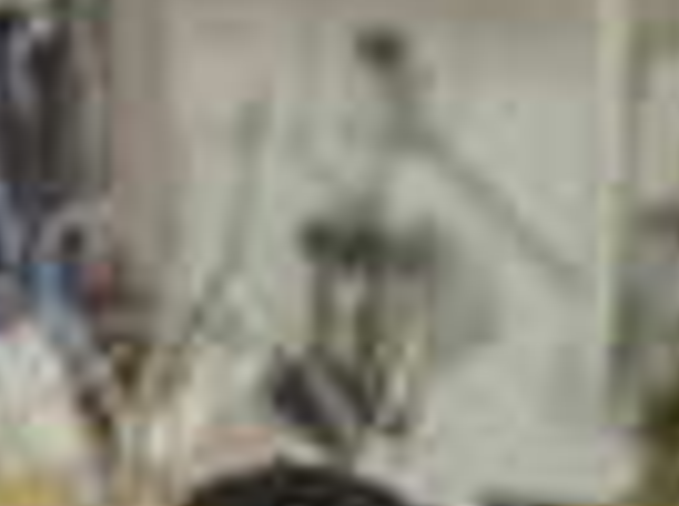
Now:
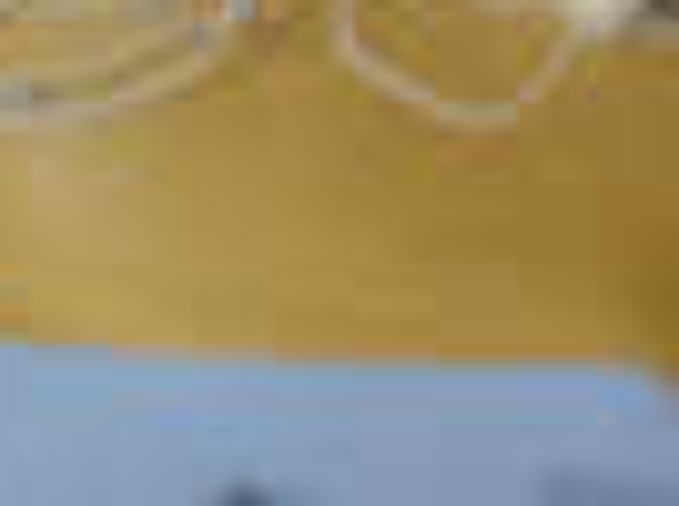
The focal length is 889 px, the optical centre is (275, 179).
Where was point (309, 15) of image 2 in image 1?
out of view
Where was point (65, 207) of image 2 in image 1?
out of view
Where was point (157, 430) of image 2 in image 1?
out of view
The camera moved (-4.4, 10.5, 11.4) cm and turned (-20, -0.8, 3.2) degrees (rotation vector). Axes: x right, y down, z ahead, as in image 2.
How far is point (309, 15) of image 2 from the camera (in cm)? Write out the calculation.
In image 1: out of view, so can't triangulate
Depth ≈ 39.7 cm
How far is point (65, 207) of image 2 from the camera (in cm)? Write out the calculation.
In image 1: out of view, so can't triangulate
Depth ≈ 32.6 cm
